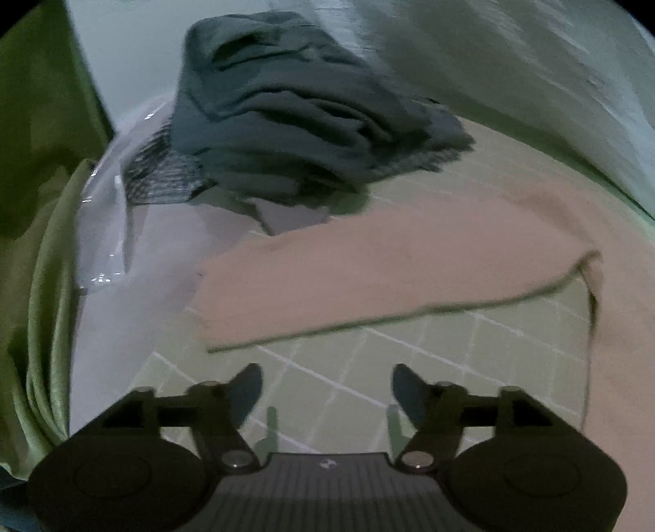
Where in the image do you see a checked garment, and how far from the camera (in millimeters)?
(164, 176), 323 millimeters

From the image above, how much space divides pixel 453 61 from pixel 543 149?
8.29 inches

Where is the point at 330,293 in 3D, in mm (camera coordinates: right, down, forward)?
(3, -2, 231)

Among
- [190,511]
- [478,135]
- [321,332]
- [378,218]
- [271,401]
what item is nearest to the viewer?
[190,511]

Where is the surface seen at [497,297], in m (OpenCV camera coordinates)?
(0.140, 0.001, 0.222)

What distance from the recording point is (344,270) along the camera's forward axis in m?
0.242

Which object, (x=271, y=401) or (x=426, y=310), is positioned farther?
(x=426, y=310)

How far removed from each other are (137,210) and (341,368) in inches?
11.75

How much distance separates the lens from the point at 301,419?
180 millimetres

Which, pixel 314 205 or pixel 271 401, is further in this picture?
pixel 314 205

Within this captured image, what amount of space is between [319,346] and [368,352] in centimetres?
3.4

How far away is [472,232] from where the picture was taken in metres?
0.263

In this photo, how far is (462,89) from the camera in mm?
374

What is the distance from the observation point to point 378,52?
1.282 feet

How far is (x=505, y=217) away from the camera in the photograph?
275 millimetres

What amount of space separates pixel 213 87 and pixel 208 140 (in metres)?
0.066

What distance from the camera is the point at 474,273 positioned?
23.6 cm

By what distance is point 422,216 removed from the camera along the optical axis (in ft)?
0.903

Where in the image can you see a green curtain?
(41, 246)
